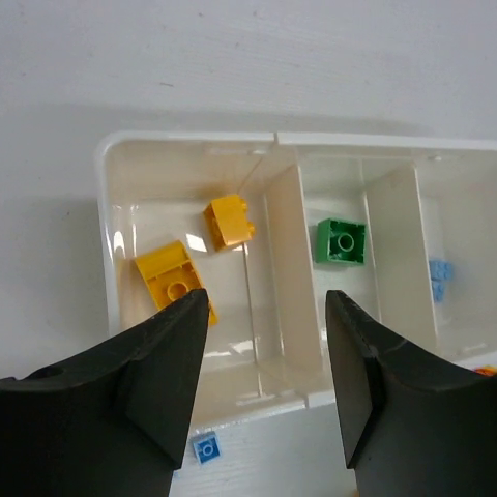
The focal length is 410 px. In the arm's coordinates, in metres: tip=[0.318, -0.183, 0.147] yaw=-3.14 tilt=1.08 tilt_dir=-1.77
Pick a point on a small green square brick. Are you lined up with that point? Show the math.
Small green square brick: pixel (340, 238)
Where the gripper would land if lowered vertically: (207, 307)
Offset right in the picture: about 0.090 m
Offset up in the picture: about 0.049 m
Picture right, in the arm's axes = (cos(yaw), sin(yaw)) = (cos(-3.14), sin(-3.14)) = (-1.000, -0.002)
Picture up, in the arm's axes = (-sin(yaw), cos(yaw)) = (0.002, -1.000)
Move = offset right * picture right + offset up * picture up = 0.090 * (-1.000, -0.002) + 0.049 * (0.002, -1.000) = (-0.090, -0.049) m
Goal = tip + move = (0.318, -0.183) + (-0.090, -0.049) = (0.228, -0.232) m
Length of the move = sqrt((-0.090)^2 + (-0.049)^2) = 0.102 m
Lined up (within 0.02 m)? 0.102 >= 0.02, so no
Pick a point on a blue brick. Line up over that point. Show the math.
Blue brick: pixel (206, 444)
Where the gripper would land if lowered vertically: (207, 307)
Offset right in the picture: about 0.001 m
Offset up in the picture: about -0.091 m
Picture right, in the arm's axes = (cos(yaw), sin(yaw)) = (cos(-3.14), sin(-3.14)) = (-1.000, -0.002)
Picture up, in the arm's axes = (-sin(yaw), cos(yaw)) = (0.002, -1.000)
Move = offset right * picture right + offset up * picture up = 0.001 * (-1.000, -0.002) + (-0.091) * (0.002, -1.000) = (-0.001, 0.091) m
Goal = tip + move = (0.318, -0.183) + (-0.001, 0.091) = (0.317, -0.092) m
Length of the move = sqrt((-0.001)^2 + 0.091^2) = 0.091 m
Already lined up (within 0.02 m)? 0.091 >= 0.02, so no
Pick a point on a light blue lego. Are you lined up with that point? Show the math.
Light blue lego: pixel (441, 269)
Where the gripper would land if lowered vertically: (207, 307)
Offset right in the picture: about 0.196 m
Offset up in the picture: about 0.033 m
Picture right, in the arm's axes = (cos(yaw), sin(yaw)) = (cos(-3.14), sin(-3.14)) = (-1.000, -0.002)
Picture up, in the arm's axes = (-sin(yaw), cos(yaw)) = (0.002, -1.000)
Move = offset right * picture right + offset up * picture up = 0.196 * (-1.000, -0.002) + 0.033 * (0.002, -1.000) = (-0.196, -0.033) m
Goal = tip + move = (0.318, -0.183) + (-0.196, -0.033) = (0.122, -0.216) m
Length of the move = sqrt((-0.196)^2 + (-0.033)^2) = 0.199 m
Lined up (within 0.02 m)? 0.199 >= 0.02, so no
